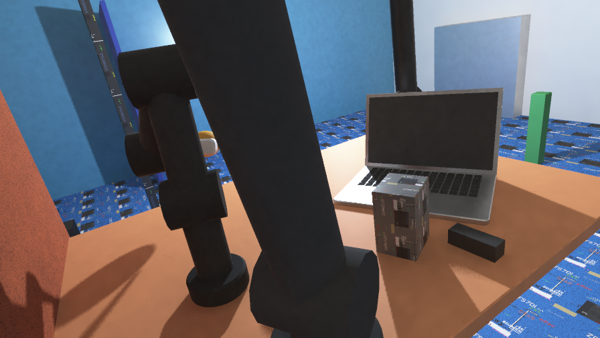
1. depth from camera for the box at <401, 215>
20.9 inches
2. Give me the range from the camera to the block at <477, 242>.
21.0 inches
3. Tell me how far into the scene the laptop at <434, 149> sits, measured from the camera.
32.7 inches
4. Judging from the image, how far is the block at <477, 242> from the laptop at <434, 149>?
13.6 inches
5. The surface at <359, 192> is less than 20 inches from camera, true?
No
